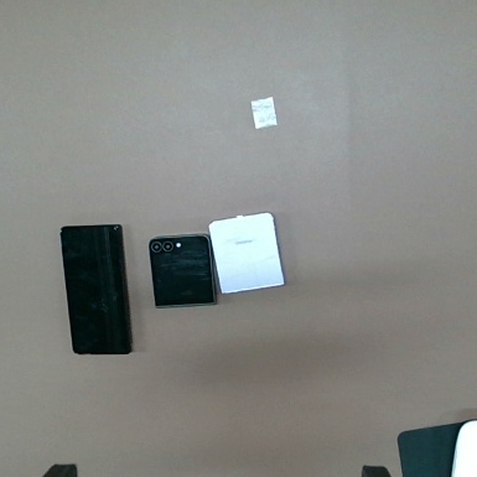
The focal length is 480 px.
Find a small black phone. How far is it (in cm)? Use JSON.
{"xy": [181, 262], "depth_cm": 55.7}
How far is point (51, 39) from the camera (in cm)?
51.4
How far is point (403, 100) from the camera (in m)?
0.52
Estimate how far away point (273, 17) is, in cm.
50.0
